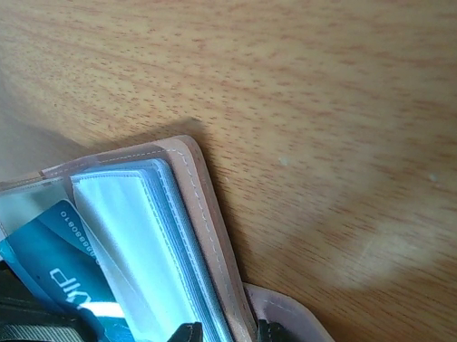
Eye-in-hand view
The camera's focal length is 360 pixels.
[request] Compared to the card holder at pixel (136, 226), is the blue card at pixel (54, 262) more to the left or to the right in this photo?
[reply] left
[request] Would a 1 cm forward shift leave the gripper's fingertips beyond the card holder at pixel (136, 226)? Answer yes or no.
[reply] No
